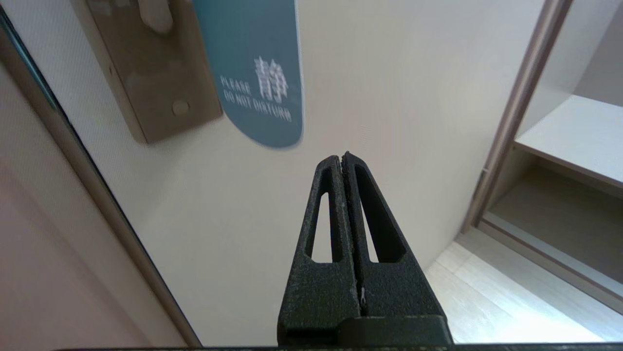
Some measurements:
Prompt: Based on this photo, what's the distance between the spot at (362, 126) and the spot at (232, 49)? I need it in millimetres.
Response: Approximately 314 mm.

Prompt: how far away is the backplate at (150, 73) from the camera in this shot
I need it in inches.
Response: 8.8 in, roughly.

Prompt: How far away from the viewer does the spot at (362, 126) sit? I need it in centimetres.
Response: I'd estimate 50.3 cm.

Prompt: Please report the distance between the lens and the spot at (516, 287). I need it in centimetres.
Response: I'd estimate 101.9 cm.

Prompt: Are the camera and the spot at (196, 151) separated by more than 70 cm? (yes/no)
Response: No.

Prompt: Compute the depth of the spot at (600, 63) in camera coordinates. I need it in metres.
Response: I'd say 1.081 m.

